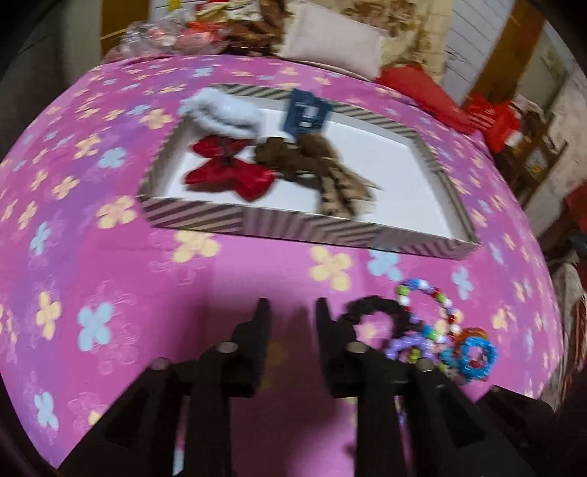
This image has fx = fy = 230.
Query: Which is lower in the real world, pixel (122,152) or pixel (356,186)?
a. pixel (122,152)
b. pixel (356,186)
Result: a
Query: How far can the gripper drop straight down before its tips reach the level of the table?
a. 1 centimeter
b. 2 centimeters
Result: b
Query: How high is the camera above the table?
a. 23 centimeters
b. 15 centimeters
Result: b
